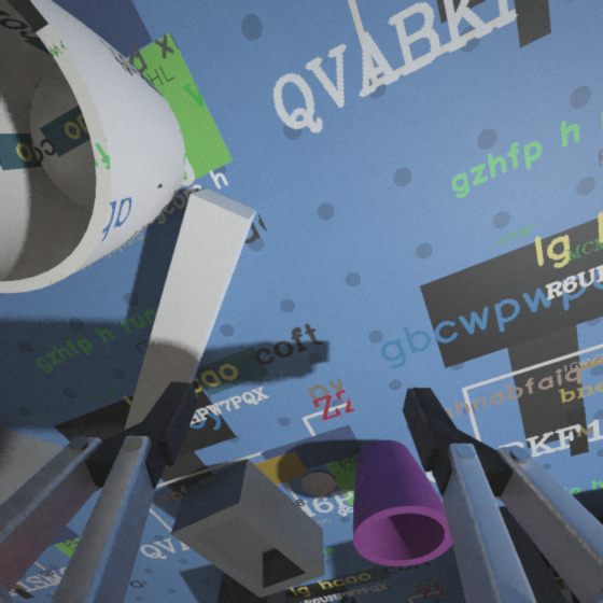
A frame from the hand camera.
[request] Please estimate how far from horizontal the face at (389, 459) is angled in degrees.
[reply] 78
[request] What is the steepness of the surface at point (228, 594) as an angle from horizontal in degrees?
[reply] 90
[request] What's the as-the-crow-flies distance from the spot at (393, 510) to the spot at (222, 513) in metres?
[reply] 0.09
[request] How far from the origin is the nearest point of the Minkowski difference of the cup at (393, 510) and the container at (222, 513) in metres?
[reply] 0.04
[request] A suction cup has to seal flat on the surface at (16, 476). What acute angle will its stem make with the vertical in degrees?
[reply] 90
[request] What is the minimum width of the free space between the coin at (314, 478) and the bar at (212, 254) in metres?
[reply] 0.08
